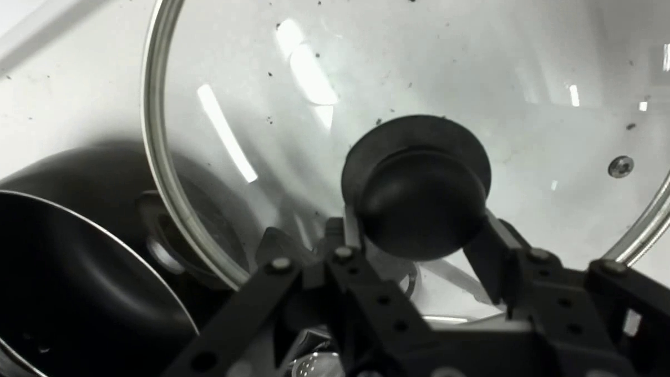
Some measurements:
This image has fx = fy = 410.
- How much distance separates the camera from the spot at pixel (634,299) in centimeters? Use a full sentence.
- In this image, the depth of the spot at pixel (634,299) is roughly 10.6 cm.
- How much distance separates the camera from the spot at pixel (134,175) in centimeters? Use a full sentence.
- In this image, the depth of the spot at pixel (134,175) is roughly 33.4 cm.
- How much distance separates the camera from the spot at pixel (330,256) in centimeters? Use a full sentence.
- In this image, the depth of the spot at pixel (330,256) is roughly 12.6 cm.
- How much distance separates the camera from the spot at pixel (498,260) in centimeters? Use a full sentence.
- In this image, the depth of the spot at pixel (498,260) is roughly 13.8 cm.
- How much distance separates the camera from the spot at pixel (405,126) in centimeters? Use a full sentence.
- In this image, the depth of the spot at pixel (405,126) is roughly 15.9 cm.
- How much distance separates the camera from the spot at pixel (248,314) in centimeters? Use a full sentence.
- In this image, the depth of the spot at pixel (248,314) is roughly 9.8 cm.
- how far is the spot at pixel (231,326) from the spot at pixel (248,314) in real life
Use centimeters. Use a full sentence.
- The distance of the spot at pixel (248,314) from the spot at pixel (231,326) is about 0.5 cm.
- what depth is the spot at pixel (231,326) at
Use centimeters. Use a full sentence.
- Along the camera's viewing axis, the spot at pixel (231,326) is 9.4 cm out.
